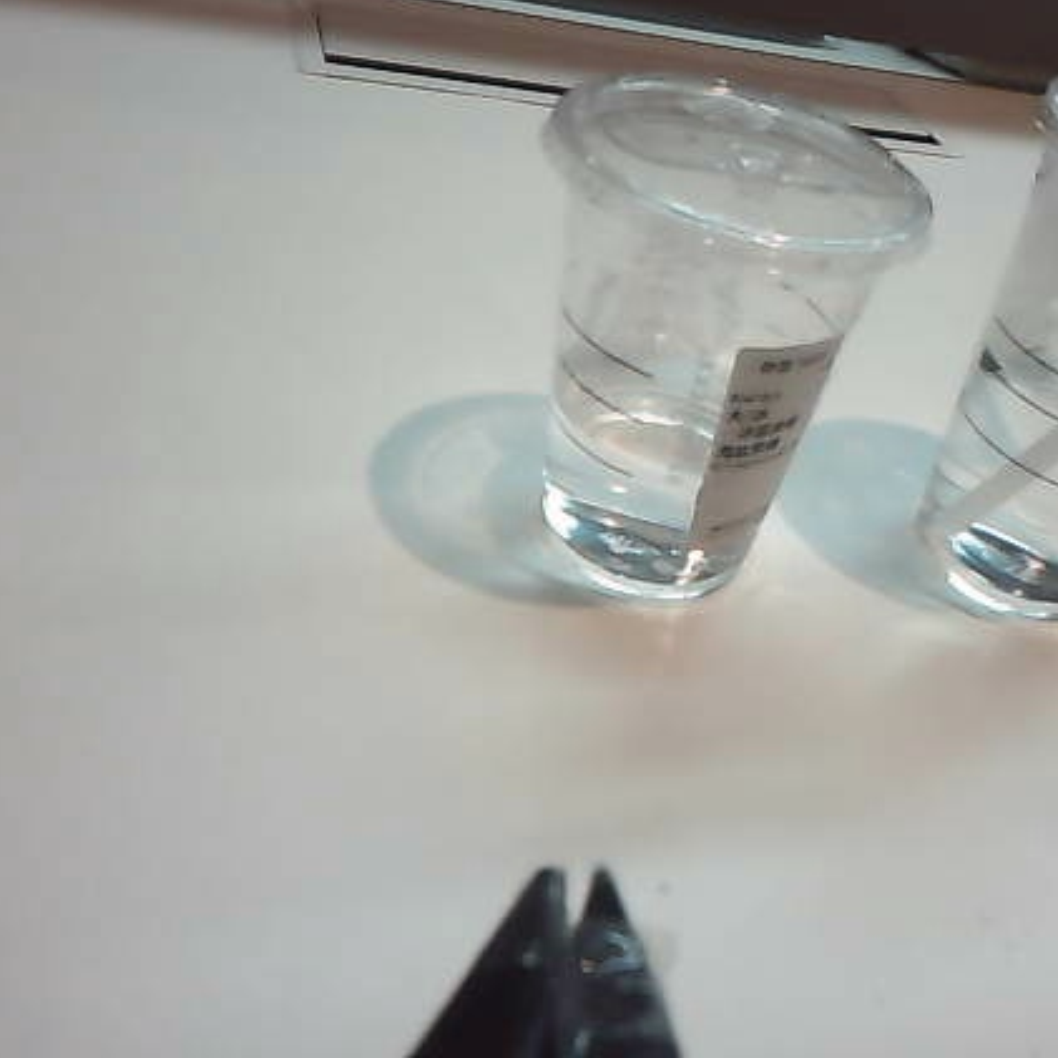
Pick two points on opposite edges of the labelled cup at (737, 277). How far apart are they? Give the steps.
True size ≈ 13.1 cm
Opposite edges: (737, 89), (737, 566)
Apparent size = 566 - 89 = 477 px
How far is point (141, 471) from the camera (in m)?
0.319
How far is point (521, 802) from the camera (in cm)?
26.1
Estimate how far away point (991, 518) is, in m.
0.349
